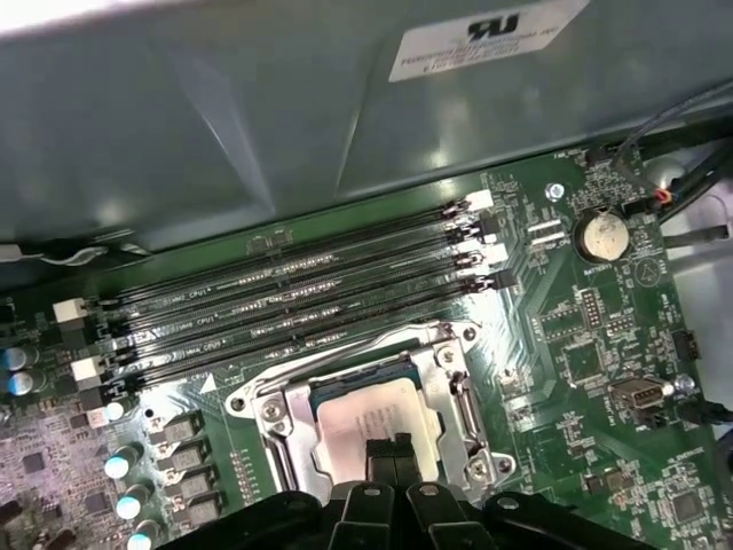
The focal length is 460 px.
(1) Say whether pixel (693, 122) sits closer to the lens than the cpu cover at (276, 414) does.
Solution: no
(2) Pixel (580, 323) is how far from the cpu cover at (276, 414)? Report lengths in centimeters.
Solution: It comes to 12.9 centimeters.
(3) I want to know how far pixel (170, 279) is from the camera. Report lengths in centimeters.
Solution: That's 16.9 centimeters.
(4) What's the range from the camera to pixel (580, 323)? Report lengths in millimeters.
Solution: Depth: 190 millimeters.
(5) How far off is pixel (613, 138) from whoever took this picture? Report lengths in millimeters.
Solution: It's about 188 millimeters away.
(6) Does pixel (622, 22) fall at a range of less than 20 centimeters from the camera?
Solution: yes
